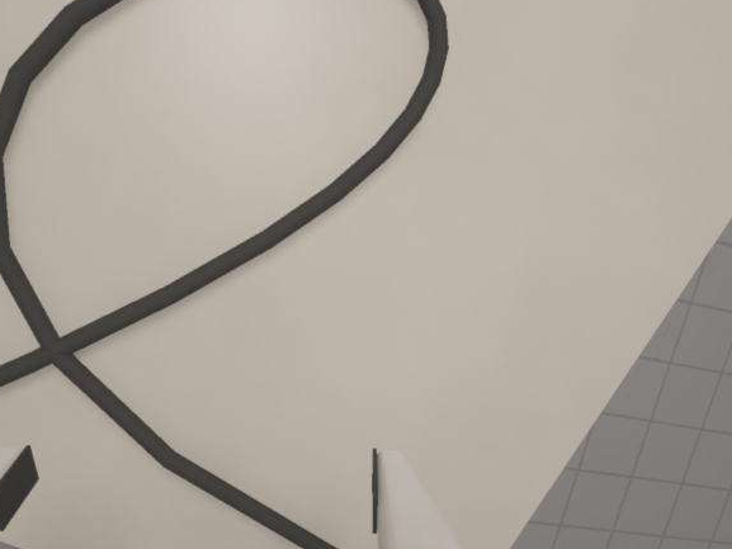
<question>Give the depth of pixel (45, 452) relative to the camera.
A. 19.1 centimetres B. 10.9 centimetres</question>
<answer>A.</answer>
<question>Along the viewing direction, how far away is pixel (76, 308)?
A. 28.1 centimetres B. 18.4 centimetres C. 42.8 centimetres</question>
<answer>B.</answer>
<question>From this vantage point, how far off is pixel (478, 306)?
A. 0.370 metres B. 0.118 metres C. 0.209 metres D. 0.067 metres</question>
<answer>C.</answer>
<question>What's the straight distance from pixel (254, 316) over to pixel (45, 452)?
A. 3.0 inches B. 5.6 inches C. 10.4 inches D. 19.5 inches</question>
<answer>A.</answer>
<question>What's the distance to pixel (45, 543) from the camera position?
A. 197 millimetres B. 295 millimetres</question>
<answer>A.</answer>
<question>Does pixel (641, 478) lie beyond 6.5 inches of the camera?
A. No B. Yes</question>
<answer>B.</answer>
